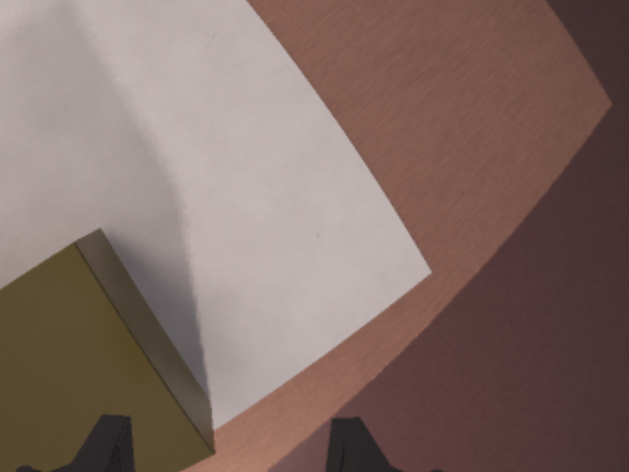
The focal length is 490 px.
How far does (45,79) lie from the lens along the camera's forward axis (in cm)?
20.4

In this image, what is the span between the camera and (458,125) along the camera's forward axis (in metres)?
0.260

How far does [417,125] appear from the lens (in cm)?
25.4

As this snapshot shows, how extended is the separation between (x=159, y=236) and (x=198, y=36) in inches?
3.98

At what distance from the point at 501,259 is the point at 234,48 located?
1152mm

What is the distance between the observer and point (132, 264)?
225 mm

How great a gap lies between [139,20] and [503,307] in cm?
123.8

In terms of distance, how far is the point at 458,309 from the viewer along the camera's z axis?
1.218 m

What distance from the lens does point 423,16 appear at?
9.79 inches

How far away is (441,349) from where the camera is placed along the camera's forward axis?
1220mm

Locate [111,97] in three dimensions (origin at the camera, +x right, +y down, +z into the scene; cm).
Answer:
(-9.6, -6.9, 21.3)

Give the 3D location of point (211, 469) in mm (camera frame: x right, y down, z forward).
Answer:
(-55, 133, 249)

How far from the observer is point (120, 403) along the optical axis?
0.583 ft

